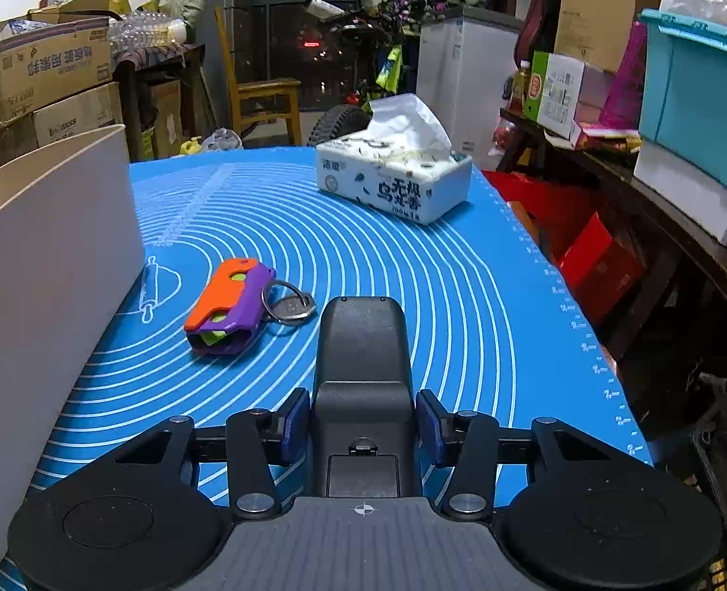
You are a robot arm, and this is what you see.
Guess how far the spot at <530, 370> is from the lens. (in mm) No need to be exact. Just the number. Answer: 188
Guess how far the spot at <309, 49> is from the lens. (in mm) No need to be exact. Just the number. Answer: 2450
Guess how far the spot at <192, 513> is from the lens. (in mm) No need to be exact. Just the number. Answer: 48
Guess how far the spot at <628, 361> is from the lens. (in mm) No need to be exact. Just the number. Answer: 534
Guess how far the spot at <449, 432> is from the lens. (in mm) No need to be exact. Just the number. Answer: 92
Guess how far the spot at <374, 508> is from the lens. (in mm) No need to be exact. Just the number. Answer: 55
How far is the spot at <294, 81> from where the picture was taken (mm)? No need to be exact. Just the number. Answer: 1637
